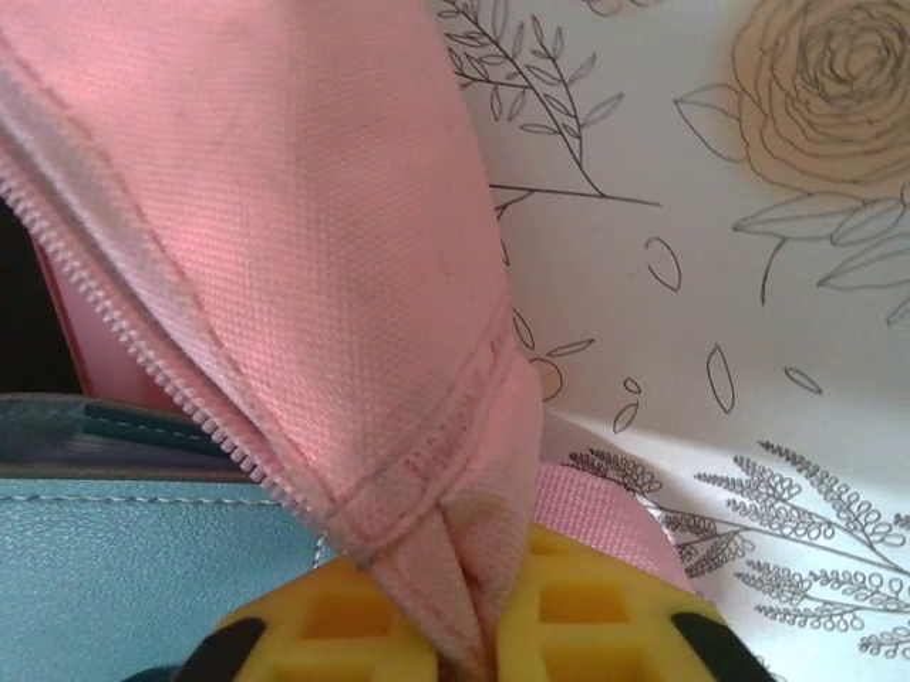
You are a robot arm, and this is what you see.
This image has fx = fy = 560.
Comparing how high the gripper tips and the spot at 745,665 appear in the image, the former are higher.
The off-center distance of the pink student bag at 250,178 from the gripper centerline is 22 millimeters to the left.
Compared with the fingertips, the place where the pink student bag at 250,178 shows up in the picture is higher.
